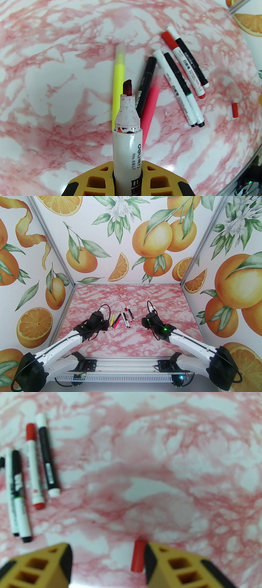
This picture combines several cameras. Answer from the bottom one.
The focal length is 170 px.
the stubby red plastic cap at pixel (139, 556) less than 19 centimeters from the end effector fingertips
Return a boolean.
true

